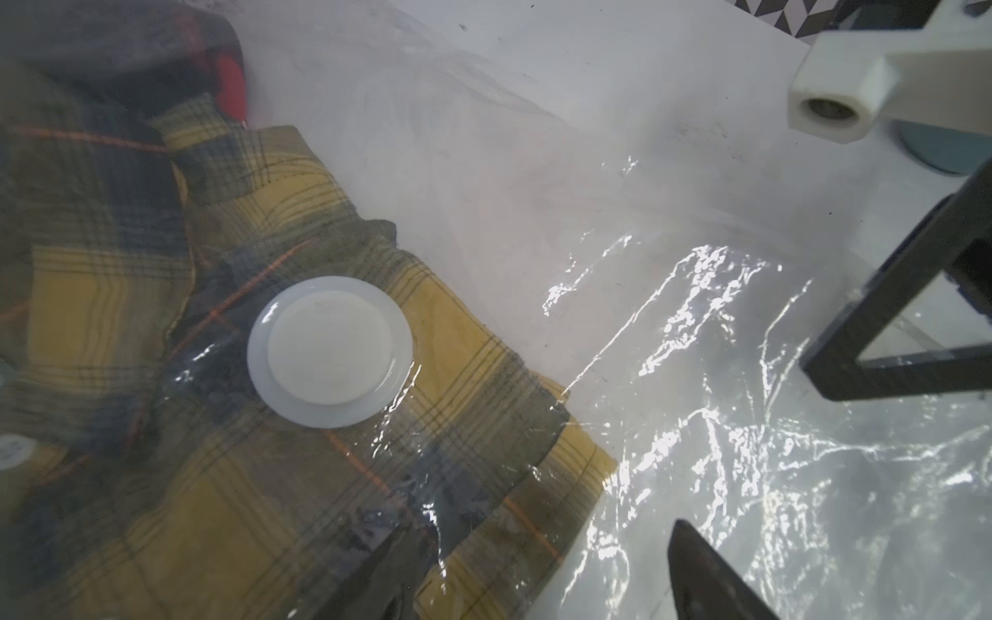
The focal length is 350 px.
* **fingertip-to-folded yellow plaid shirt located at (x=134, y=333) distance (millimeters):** 153
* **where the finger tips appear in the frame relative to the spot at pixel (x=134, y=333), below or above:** below
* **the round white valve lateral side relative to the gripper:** left
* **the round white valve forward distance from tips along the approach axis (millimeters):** 58
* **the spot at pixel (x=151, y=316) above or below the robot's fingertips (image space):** above
